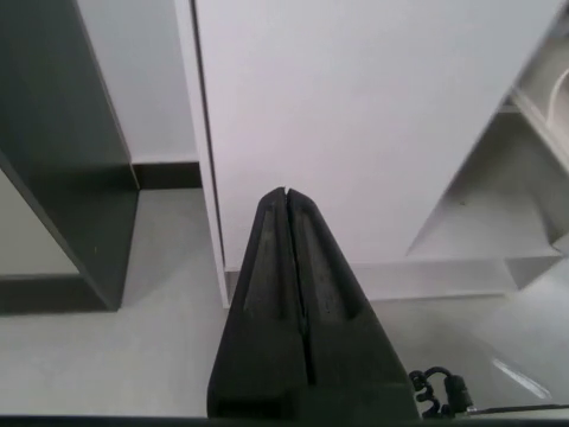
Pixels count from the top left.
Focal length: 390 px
(1) How far is the floor seen at (x=114, y=355) away from the spot at (x=38, y=139)? Give it in centimetres.
Solution: 31.2
(2) Is the spot at (x=176, y=406) out past 20cm from the camera?
Solution: yep
(3) Please report the distance between the lens and the spot at (x=184, y=326). Give it in centimetres.
Solution: 53.7
(4) Range to the floor seen at (x=114, y=355)? Give it in centimetres.
Solution: 50.7
(5) Camera-to-spot at (x=259, y=187) range? Give it in centimetres.
Solution: 34.7
(6) Give the depth of the spot at (x=38, y=139) relative to the camera. Give it in centimetres.
Solution: 33.8
(7) Is the spot at (x=268, y=33) more than 40cm from where the picture was taken?
Solution: nope
(8) How far off is the spot at (x=248, y=128) from whoever took this picture? Give it in centimetres.
Solution: 29.1
